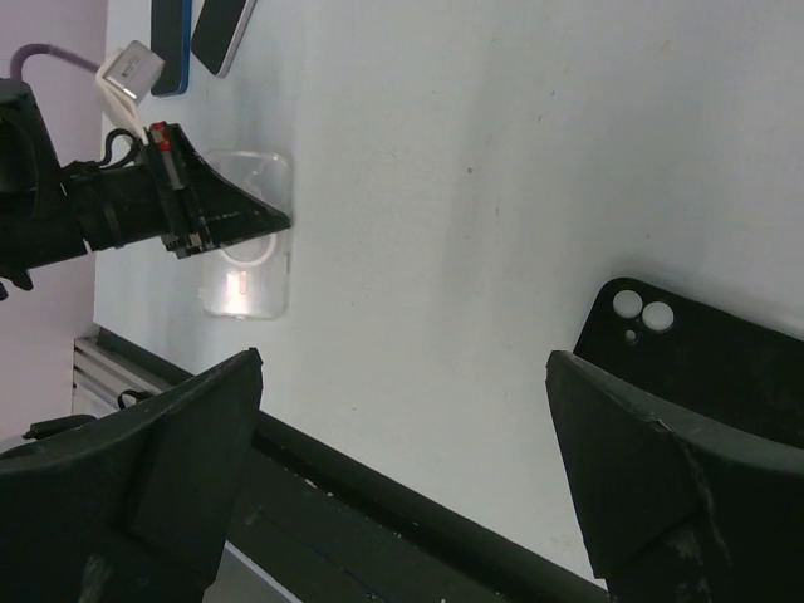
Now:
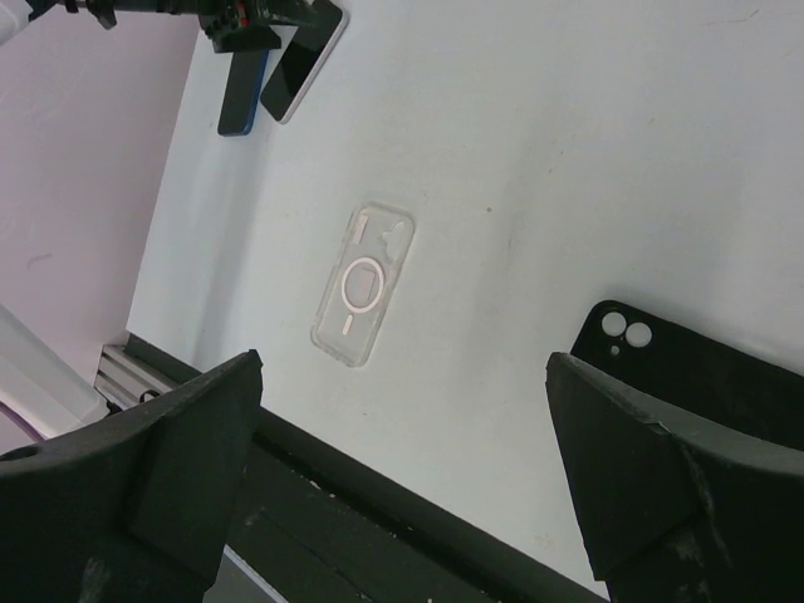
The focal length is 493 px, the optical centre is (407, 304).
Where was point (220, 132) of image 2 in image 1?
[154, 93]
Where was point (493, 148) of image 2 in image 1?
[468, 93]
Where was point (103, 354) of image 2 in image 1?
[76, 349]
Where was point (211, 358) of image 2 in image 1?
[185, 351]
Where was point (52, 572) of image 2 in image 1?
on the gripper
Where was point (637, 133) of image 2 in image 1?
[646, 63]
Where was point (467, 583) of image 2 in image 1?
[481, 585]
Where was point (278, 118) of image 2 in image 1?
[214, 71]
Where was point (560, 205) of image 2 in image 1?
[555, 160]
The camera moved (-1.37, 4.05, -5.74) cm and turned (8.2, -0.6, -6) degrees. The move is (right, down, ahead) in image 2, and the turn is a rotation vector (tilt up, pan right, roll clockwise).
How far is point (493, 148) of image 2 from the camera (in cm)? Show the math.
Match in image 1: (468, 93)
Lens distortion: small
With the camera's turn undone = (468, 93) rotated by (-8.2, 0.6, 6) degrees = (487, 179)
Parallax in y = 179 − 148 = 31 px
Pixels from centre = 179 − 304 = -125 px
Depth = (focal length × move down − pixels from centre × move ahead) ÷ parallax = (493 × 4.05 − (-125) × (-5.74)) ÷ 31 = (1996.65 − 717.5) ÷ 31 = 1279.15 ÷ 31 = 41.3 cm
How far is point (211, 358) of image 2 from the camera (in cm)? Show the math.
Match in image 1: (185, 351)
Lens distortion: small
With the camera's turn undone = (185, 351) rotated by (-8.2, 0.6, 6) degrees = (179, 399)
Parallax in y = 399 − 358 = 41 px
Pixels from centre = 399 − 304 = 95 px
Depth = (focal length × move down − pixels from centre × move ahead) ÷ parallax = (493 × 4.05 − 95 × (-5.74)) ÷ 41 = (1996.65 − (-545.3)) ÷ 41 = 2541.95 ÷ 41 = 62.0 cm
